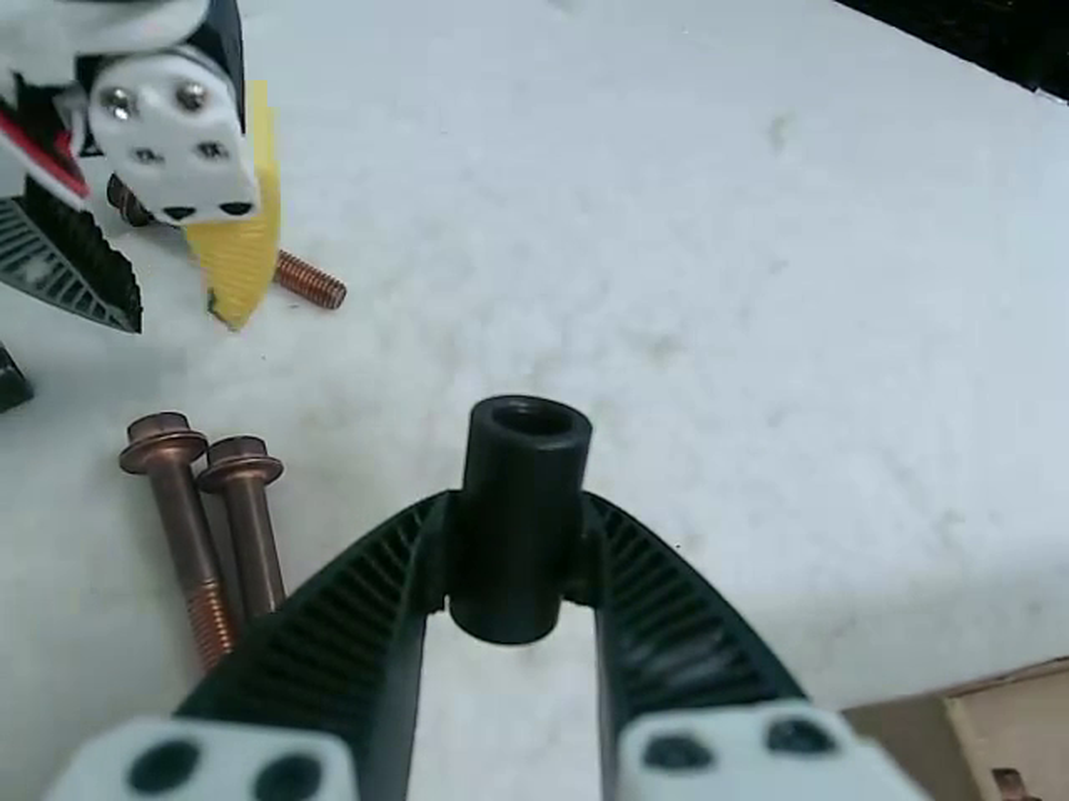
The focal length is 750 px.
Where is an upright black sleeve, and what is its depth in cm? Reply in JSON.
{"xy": [521, 503], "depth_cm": 11.8}
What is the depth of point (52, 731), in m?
0.168
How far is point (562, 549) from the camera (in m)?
0.124
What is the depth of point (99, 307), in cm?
17.9
